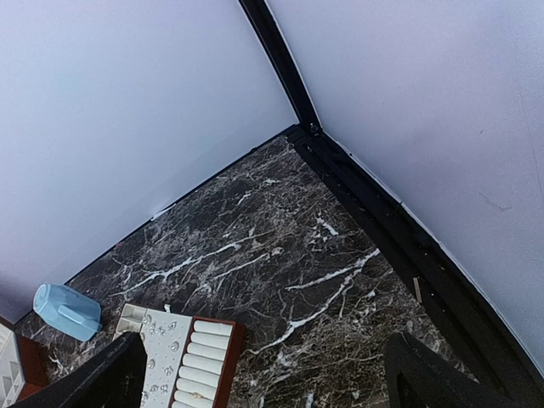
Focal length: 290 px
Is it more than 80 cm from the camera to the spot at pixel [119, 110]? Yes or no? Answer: No.
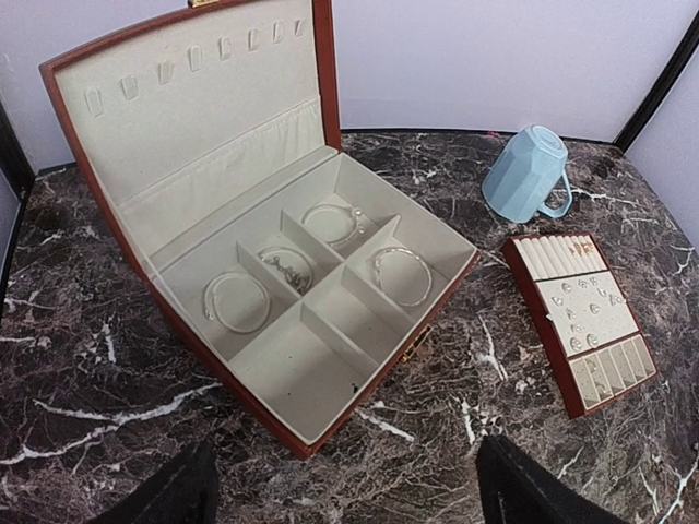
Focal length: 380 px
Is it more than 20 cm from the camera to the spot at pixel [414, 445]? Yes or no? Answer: Yes.
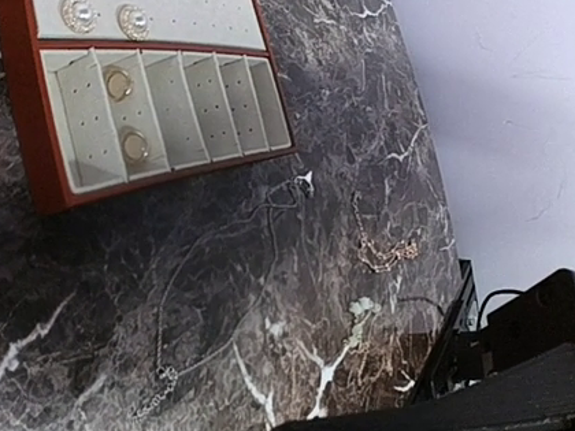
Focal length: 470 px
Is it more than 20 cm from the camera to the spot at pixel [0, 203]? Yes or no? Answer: No.
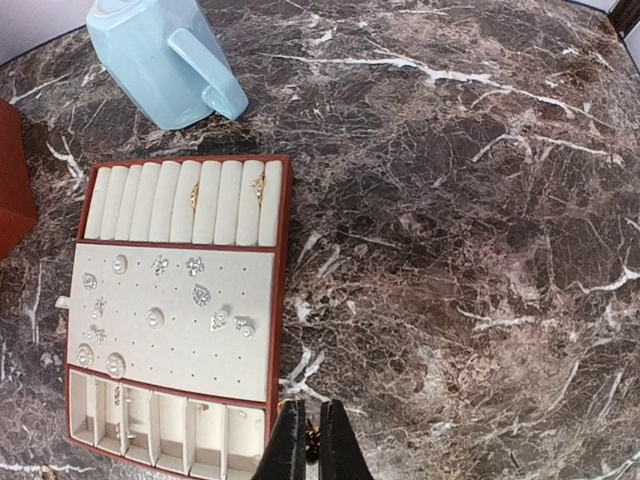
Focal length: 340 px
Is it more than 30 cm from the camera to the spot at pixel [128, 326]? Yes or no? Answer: No.
